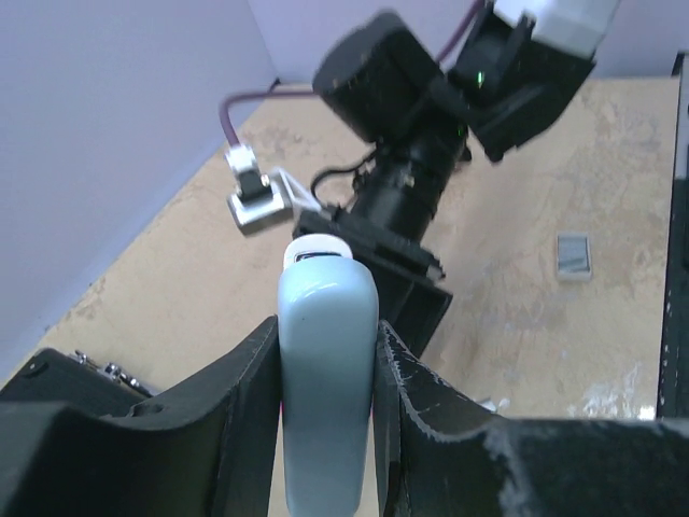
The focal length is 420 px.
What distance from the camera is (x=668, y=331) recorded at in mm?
358

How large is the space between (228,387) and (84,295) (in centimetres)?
64.6

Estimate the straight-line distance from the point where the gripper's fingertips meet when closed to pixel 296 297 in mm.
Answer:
43

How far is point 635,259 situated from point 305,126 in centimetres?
55.3

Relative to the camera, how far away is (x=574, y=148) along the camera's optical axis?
534 mm

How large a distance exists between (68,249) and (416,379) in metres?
0.687

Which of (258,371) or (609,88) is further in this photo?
(609,88)

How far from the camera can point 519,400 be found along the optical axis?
0.357 meters

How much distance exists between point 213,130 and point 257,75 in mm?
172

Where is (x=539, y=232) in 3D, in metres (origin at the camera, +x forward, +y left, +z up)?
(0.464, -0.209, 0.033)

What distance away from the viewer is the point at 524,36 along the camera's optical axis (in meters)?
0.240

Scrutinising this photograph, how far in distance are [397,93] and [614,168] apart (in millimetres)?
368

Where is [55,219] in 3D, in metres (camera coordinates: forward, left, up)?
(0.599, 0.427, 0.062)

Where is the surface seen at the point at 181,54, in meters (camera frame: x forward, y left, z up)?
(0.722, 0.295, 0.360)

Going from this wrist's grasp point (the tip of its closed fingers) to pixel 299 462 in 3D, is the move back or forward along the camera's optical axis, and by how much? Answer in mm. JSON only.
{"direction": "back", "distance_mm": 22}

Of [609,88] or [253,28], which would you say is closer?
[609,88]

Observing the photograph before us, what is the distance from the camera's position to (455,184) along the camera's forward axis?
54.9 centimetres

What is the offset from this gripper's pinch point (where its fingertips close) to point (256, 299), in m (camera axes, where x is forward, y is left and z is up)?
(0.366, 0.108, -0.022)

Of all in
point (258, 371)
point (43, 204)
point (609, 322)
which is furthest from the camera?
point (43, 204)

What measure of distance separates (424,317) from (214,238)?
17.61 inches

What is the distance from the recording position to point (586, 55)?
252 mm

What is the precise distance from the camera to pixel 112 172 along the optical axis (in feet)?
2.154

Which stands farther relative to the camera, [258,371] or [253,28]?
[253,28]

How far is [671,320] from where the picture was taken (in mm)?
362

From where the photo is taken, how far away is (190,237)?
634 millimetres

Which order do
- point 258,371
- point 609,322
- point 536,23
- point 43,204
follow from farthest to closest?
point 43,204
point 609,322
point 536,23
point 258,371

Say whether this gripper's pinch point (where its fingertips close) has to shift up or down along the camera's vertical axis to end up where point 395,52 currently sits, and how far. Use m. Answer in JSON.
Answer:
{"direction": "up", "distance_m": 0.148}
